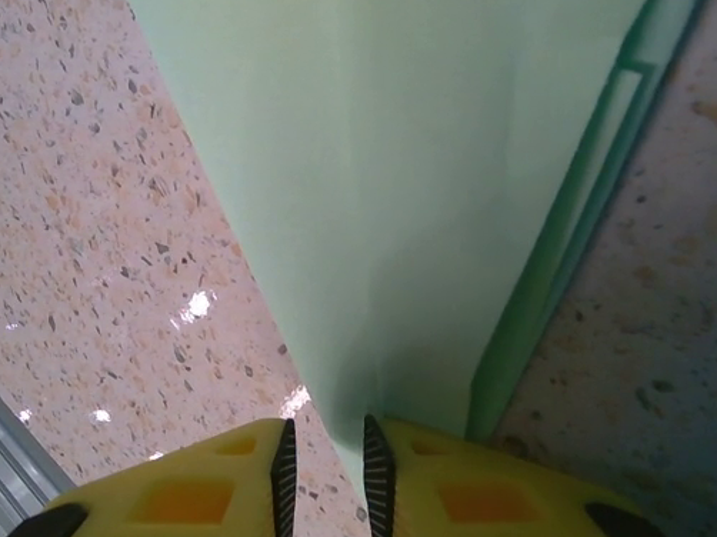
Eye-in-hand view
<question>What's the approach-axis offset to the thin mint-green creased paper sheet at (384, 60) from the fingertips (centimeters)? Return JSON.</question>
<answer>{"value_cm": 0.8}</answer>
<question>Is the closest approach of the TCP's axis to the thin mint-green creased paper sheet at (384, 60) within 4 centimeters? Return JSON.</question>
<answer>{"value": false}</answer>
